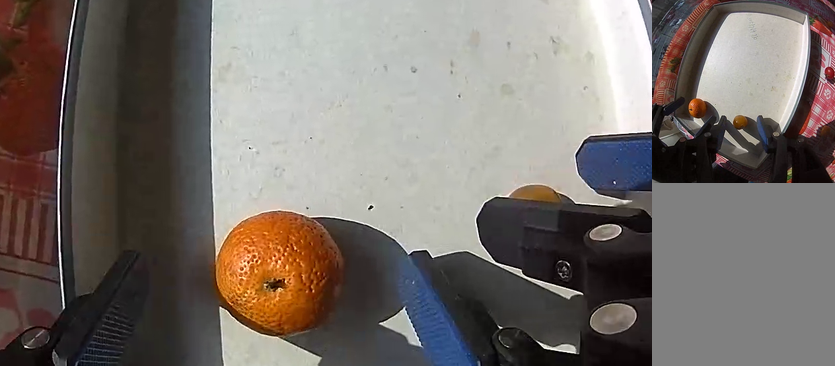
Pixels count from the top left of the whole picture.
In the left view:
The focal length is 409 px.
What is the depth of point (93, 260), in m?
0.12
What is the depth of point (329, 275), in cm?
10.4
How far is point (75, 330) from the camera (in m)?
0.07
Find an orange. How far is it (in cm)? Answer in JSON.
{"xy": [279, 272], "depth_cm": 10.2}
